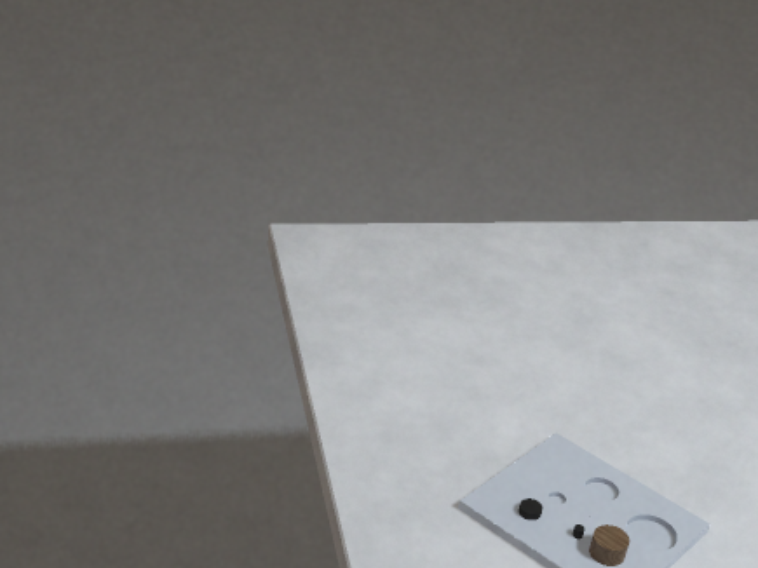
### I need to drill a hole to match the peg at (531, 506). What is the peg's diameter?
About 2 cm

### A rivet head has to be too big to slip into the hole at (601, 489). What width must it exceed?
About 3 cm

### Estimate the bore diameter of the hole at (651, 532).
About 4 cm

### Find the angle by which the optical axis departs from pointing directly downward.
About 59 deg

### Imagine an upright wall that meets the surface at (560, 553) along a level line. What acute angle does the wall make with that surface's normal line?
About 1 deg

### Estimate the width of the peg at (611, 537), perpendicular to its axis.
About 3 cm

